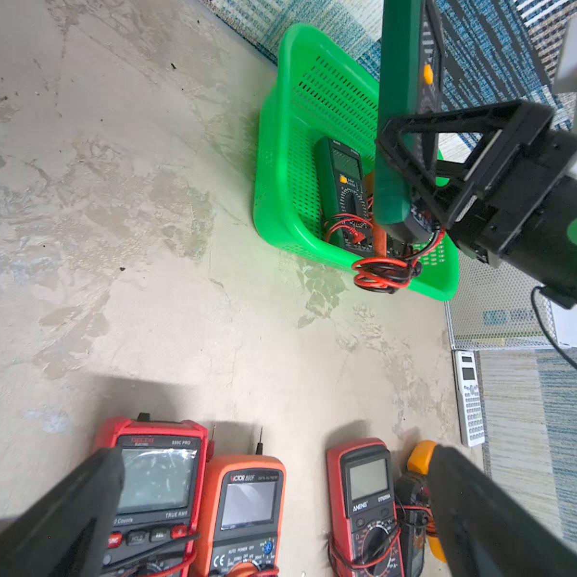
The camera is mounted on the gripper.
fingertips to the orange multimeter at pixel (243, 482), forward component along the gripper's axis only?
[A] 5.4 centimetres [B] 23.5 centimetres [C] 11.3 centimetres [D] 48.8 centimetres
[C] 11.3 centimetres
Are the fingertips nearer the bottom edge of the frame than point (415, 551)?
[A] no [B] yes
[A] no
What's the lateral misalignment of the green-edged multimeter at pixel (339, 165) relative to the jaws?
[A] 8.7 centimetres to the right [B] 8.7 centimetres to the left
[A] 8.7 centimetres to the right
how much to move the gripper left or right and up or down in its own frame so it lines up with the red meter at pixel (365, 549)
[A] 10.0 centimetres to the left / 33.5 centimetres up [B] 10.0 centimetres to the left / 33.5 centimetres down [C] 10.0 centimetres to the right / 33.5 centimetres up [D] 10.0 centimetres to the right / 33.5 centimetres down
[D] 10.0 centimetres to the right / 33.5 centimetres down
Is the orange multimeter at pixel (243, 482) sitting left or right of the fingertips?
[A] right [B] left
[B] left
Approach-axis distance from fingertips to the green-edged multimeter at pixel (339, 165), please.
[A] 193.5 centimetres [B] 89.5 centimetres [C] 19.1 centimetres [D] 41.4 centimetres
[D] 41.4 centimetres
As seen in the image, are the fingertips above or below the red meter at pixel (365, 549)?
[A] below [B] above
[B] above
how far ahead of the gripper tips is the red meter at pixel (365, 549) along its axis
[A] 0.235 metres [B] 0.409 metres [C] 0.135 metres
[C] 0.135 metres
